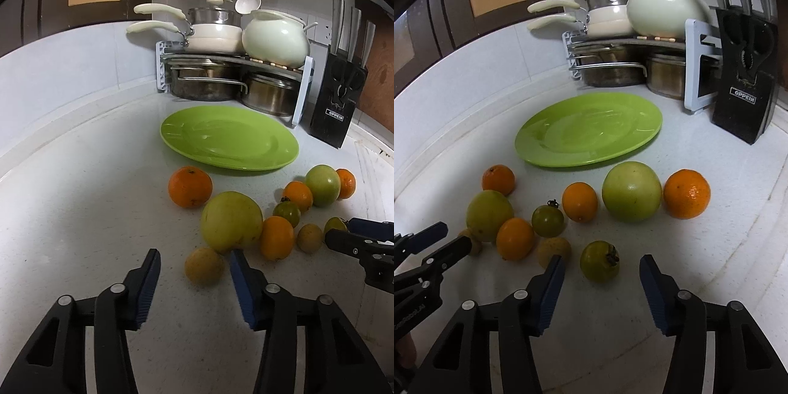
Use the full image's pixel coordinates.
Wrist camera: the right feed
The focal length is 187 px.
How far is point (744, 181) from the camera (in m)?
0.170
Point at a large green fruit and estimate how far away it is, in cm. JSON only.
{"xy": [631, 191], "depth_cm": 13.4}
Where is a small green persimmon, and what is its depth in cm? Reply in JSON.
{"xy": [599, 261], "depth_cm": 12.0}
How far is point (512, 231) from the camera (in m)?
0.139
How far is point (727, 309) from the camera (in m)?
0.061
